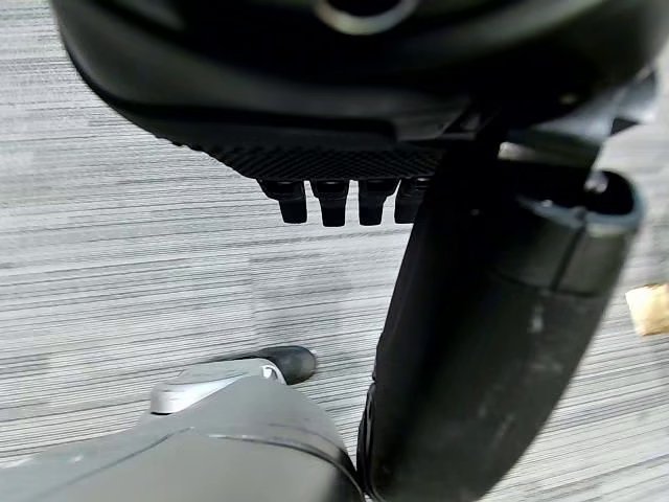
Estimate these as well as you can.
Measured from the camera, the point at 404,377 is 6cm away.
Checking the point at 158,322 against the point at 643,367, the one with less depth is the point at 158,322.
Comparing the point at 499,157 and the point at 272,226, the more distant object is the point at 272,226.
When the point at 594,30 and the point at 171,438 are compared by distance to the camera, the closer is the point at 594,30.
